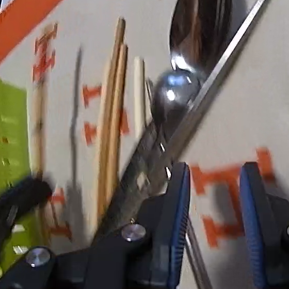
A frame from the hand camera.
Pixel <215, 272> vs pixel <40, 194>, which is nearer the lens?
Pixel <215, 272>
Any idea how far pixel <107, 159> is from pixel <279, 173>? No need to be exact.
12 cm
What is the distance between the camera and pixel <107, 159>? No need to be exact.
21 cm
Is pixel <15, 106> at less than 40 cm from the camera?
Yes
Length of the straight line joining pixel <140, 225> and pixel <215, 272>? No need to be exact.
9 cm
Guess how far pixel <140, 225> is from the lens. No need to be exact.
9 cm
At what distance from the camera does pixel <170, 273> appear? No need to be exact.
7 cm
